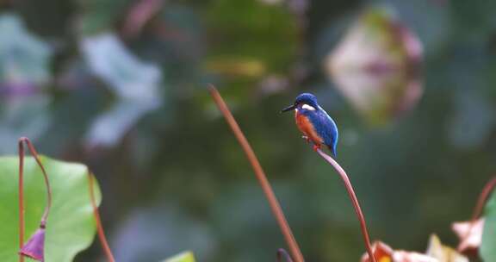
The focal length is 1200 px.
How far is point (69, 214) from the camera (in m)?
2.29
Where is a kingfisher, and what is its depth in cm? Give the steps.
Position in the image: (314, 122)
Edges: (296, 97), (336, 152)
Size in the image = √((336 - 296)² + (152 - 97)²) = 68 px
Actual size ≈ 11.3 cm
Depth = focal length · actual size / size in the image = 1200 · 11.3 / 68 = 199.4 cm
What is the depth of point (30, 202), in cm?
230.4
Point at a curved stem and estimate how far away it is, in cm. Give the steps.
Position in the image: (45, 176)
Edges: (26, 137), (46, 224)
Size in the image = √((46 - 26)² + (224 - 137)²) = 89 px
Actual size ≈ 15.1 cm
Depth = focal length · actual size / size in the image = 1200 · 15.1 / 89 = 203.6 cm
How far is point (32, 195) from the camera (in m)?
2.31
